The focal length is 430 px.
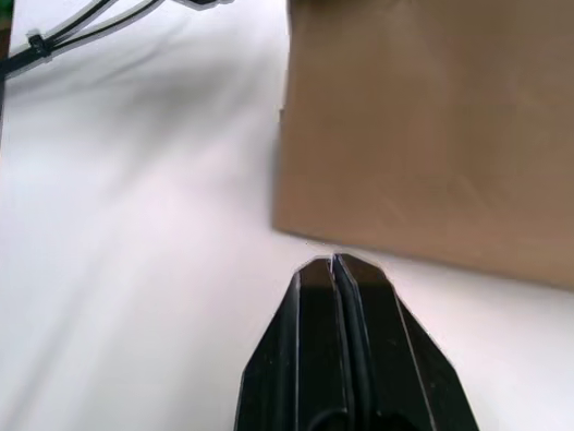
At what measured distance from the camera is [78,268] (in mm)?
175

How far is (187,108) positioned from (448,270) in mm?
165

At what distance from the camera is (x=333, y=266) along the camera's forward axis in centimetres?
8.2

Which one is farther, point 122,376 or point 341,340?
point 122,376

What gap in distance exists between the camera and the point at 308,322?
0.07m

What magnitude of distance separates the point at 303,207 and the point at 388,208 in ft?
0.11

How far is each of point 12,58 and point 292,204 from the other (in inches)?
8.18

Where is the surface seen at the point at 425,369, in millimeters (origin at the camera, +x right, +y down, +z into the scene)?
(20, 22, 61)

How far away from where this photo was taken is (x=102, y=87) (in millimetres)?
258

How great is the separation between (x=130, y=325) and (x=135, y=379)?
21mm

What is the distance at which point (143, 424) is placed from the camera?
5.17 inches

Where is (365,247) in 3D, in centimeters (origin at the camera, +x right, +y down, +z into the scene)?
(2.7, 1.1, 14.5)

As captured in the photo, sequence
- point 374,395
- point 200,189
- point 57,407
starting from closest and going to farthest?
point 374,395 < point 57,407 < point 200,189

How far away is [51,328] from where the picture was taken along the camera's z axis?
0.16 metres

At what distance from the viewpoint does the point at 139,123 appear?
0.24 meters

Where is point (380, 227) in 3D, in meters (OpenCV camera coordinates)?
(0.032, 0.004, 0.145)

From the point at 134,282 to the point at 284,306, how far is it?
11.0 cm

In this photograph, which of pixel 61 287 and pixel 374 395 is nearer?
pixel 374 395

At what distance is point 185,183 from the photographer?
0.20 meters

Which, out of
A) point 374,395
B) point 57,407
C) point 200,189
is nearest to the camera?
point 374,395

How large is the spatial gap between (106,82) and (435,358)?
256 millimetres

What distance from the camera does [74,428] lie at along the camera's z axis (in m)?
0.13

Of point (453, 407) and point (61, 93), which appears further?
point (61, 93)
